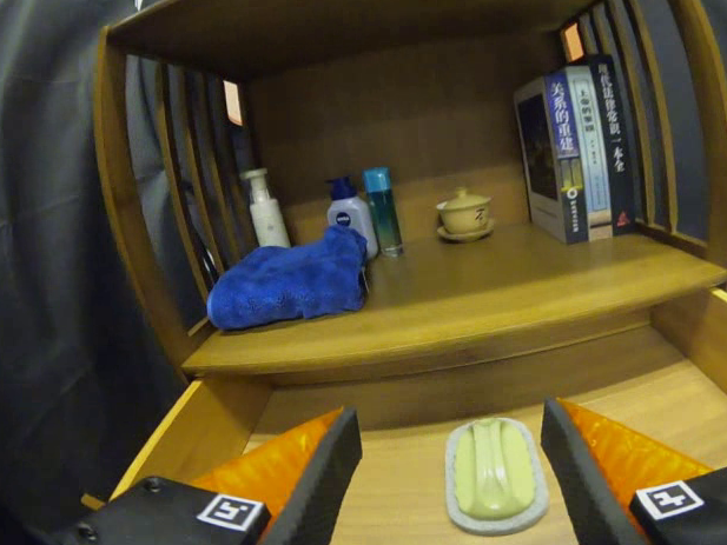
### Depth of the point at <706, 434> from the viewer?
around 19.4 cm

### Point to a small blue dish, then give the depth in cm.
not visible

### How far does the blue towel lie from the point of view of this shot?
around 38.2 cm

